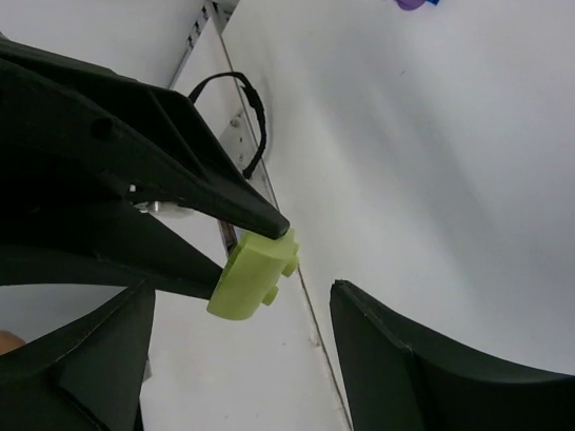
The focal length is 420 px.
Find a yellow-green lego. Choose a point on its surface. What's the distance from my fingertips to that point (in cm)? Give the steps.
Where the fingertips would meet: at (242, 286), depth ≈ 14.9 cm
Yellow-green lego: at (250, 276), depth ≈ 15.7 cm
Ahead = object depth - fingertip depth = 15.7 - 14.9 = 0.8 cm
Right of the fingertips ≈ 0.3 cm
Down from the fingertips ≈ -0.3 cm
Straight-line distance = √(ahead² + right² + down²) = √(0.8² + 0.3² + (-0.3)²) = 0.9 cm
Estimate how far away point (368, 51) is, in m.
0.395
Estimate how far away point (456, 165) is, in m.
0.318
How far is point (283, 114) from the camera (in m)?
0.502
